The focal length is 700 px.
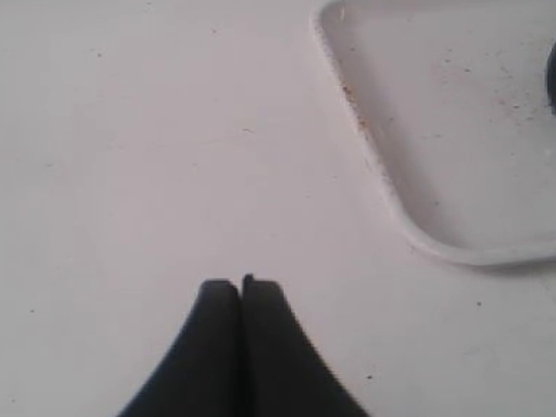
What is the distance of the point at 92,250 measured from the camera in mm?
289

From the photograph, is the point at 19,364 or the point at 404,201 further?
the point at 404,201

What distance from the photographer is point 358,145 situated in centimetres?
33.3

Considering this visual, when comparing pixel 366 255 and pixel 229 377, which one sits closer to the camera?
pixel 229 377

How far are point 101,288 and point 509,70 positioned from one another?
235mm

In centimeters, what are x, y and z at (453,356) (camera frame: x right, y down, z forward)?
(6.2, 5.2, 26.3)

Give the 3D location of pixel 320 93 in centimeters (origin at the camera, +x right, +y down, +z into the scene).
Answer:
(2.2, -5.8, 35.8)

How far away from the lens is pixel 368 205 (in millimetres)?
308

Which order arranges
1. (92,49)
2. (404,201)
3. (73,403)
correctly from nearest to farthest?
(73,403), (404,201), (92,49)

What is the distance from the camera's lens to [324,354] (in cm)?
26.2

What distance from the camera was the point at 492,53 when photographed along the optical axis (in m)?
0.38

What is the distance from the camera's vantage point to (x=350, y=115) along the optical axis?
1.099 feet

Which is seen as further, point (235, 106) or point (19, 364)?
point (235, 106)

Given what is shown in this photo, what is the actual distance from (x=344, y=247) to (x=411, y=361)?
54 mm

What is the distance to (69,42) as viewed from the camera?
384 mm

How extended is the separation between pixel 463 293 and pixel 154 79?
188 millimetres

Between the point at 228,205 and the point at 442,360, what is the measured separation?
0.347ft

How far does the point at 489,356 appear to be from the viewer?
0.26m

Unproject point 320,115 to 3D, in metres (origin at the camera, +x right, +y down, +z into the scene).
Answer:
(0.021, -0.046, 0.347)

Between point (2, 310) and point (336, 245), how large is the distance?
13.3cm

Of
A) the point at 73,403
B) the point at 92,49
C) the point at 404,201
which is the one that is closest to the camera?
the point at 73,403

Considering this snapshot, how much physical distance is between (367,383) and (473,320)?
49 millimetres

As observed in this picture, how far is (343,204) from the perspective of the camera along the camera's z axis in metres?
0.31
